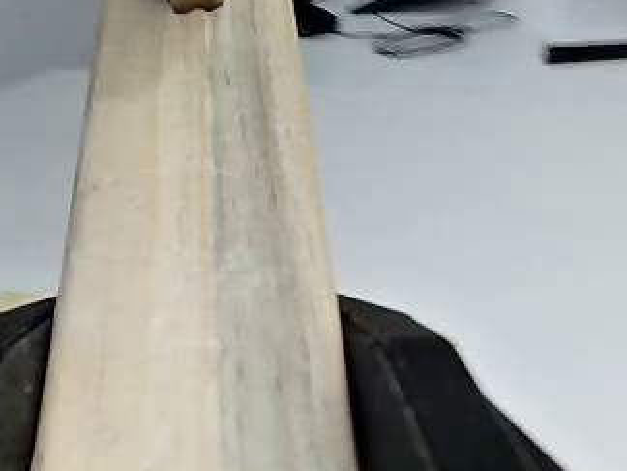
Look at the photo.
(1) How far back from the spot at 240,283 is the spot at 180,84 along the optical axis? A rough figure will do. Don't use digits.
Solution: twenty millimetres
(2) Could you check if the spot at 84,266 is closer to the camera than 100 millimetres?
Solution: yes
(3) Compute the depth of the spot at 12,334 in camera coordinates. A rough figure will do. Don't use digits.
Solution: sixty-seven millimetres
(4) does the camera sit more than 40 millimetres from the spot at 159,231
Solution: yes
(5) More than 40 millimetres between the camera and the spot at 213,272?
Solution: yes
